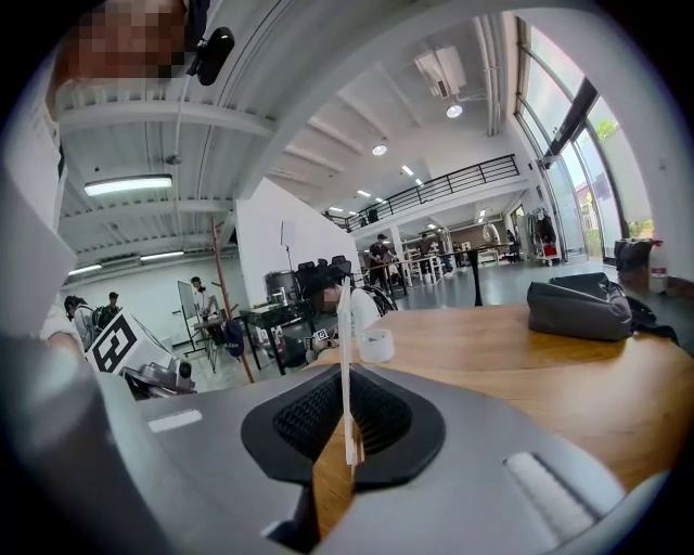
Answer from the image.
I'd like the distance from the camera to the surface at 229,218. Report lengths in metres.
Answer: 2.65 meters.
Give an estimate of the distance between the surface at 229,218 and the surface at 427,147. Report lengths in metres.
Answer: roughly 5.71 meters
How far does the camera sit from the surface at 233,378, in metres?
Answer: About 1.70 meters from the camera.
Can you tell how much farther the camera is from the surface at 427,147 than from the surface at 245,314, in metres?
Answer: About 2.25 meters further away.
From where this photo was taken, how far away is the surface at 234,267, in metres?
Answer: Roughly 3.96 meters from the viewpoint.
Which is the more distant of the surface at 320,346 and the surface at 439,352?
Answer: The surface at 320,346.
